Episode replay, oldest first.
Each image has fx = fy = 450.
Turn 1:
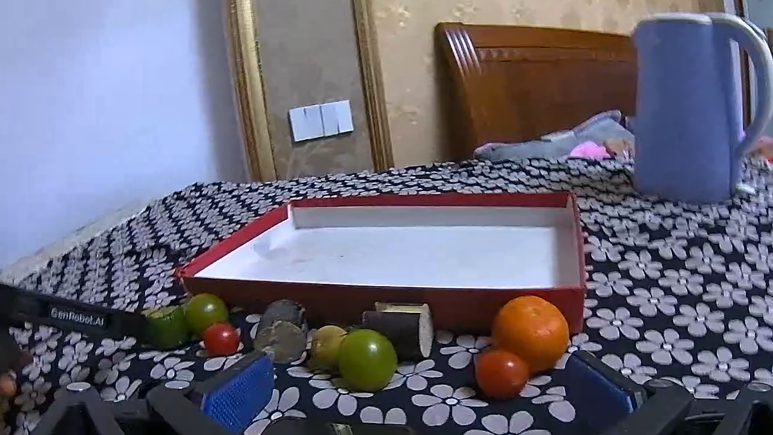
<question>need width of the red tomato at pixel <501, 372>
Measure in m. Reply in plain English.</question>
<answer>Around 0.028 m, I'd say.</answer>
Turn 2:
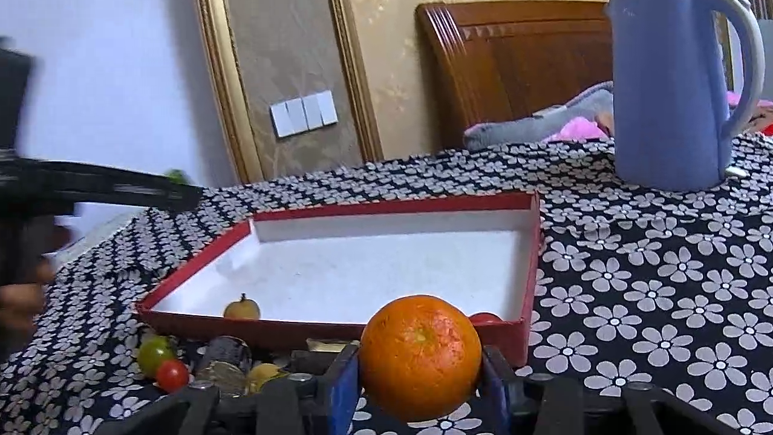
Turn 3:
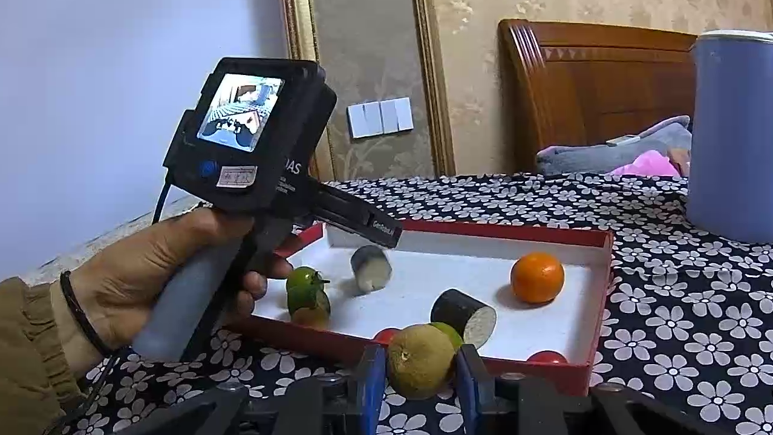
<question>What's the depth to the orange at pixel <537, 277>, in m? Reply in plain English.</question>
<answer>Its depth is about 0.338 m.</answer>
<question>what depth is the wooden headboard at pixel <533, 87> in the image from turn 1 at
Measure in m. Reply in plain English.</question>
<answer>About 1.433 m from the camera.</answer>
